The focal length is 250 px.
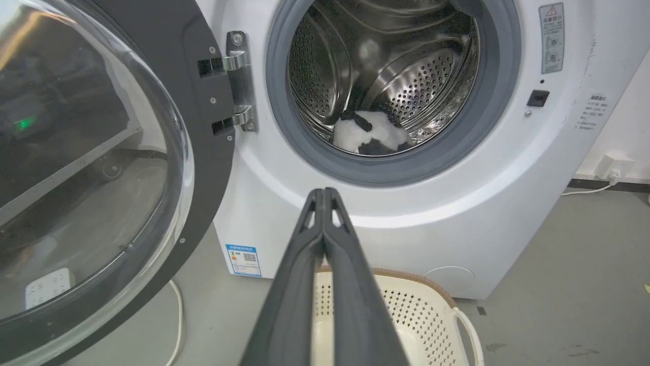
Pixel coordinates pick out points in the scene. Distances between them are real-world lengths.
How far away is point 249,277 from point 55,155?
50.4 centimetres

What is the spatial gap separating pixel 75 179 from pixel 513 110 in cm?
53.6

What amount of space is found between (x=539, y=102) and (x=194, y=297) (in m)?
0.771

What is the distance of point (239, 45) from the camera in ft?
1.085

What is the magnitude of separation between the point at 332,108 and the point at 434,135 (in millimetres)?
381

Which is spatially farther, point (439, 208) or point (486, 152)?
point (439, 208)

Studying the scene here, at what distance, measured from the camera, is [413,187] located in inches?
16.84

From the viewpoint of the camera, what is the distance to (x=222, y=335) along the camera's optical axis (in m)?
0.520

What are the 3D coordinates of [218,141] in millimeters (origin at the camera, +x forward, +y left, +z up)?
(331, 138, 47)

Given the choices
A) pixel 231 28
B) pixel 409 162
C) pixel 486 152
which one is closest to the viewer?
pixel 231 28

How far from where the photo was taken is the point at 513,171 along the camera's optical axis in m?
0.375

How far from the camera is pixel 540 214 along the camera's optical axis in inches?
15.91

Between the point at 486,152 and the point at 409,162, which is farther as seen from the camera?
the point at 409,162

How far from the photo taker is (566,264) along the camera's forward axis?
66.0 centimetres

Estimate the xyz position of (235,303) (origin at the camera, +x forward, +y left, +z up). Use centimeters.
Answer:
(57.7, 20.2, -30.1)

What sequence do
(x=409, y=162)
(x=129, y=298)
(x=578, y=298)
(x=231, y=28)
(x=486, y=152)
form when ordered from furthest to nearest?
(x=578, y=298) > (x=409, y=162) > (x=486, y=152) > (x=231, y=28) > (x=129, y=298)

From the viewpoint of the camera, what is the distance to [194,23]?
0.848 ft

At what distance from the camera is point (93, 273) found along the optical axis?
27.2 centimetres

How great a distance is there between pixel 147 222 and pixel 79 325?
0.395 feet

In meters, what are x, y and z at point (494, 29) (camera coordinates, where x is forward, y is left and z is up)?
(0.289, -0.212, 0.179)

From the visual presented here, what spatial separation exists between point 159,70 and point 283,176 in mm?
247

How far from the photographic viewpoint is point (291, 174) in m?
0.443

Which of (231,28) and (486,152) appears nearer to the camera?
(231,28)
